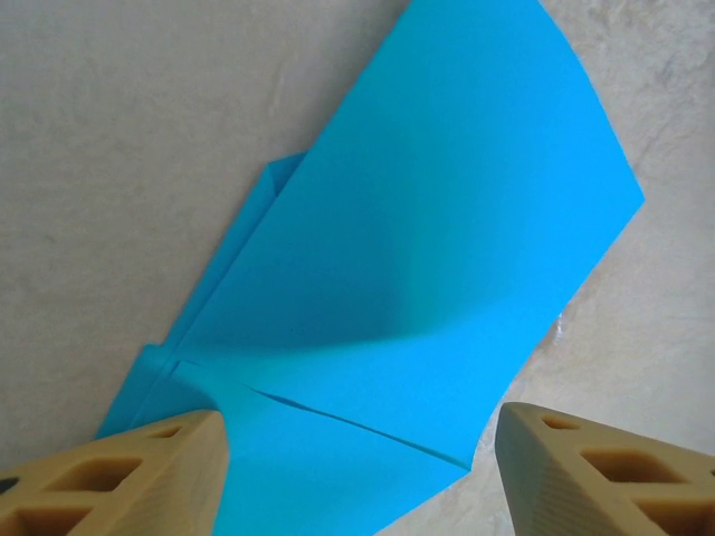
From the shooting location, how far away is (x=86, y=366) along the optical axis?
0.258ft

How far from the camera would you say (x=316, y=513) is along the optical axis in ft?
0.373

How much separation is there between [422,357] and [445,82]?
0.069 meters

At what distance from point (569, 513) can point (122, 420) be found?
0.261 feet

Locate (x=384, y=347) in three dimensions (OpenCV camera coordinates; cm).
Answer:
(0.8, 2.1, 11.1)

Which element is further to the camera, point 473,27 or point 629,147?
point 629,147

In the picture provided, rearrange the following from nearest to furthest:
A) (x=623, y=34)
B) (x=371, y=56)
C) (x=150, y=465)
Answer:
(x=150, y=465), (x=371, y=56), (x=623, y=34)

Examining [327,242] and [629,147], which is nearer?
[327,242]

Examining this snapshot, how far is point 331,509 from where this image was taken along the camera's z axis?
116 mm

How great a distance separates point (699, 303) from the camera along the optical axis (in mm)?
214

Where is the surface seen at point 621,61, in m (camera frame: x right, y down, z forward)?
(0.086, -0.065, 0.139)

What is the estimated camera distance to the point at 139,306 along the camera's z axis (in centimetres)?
8.1

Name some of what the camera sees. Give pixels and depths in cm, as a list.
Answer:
- teal paper sheet (425, 256): 10.9 cm

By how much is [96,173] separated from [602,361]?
0.613 feet

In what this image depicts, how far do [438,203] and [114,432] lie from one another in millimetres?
85

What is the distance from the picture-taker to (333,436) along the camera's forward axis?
0.110 meters

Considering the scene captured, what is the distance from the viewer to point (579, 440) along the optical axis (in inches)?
2.84

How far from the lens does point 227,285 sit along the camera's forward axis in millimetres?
88
